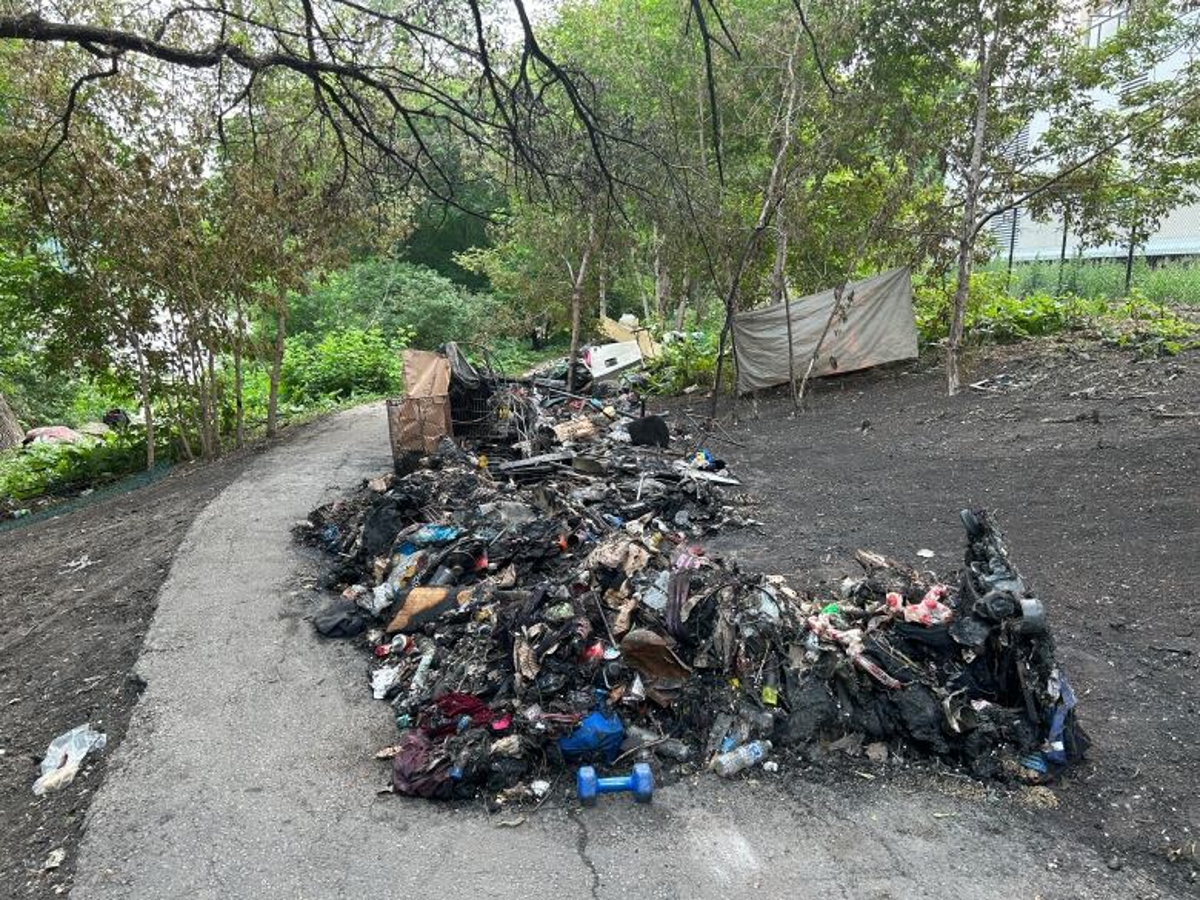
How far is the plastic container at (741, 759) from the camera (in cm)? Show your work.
Edges: (712, 770), (772, 746)
Actual size ≈ 30.2 cm
Apparent size = √((772 − 712)² + (770 − 746)²) = 65 px
Focal length ≈ 760 px
Depth = focal length × actual size ÷ apparent size = 760 × 30.2 ÷ 65 = 353.1 cm
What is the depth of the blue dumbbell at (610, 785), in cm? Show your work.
Edges: (576, 782), (654, 782)
Actual size ≈ 35.6 cm
Apparent size = 654 − 576 = 78 px
Depth = focal length × actual size ÷ apparent size = 760 × 35.6 ÷ 78 = 346.9 cm
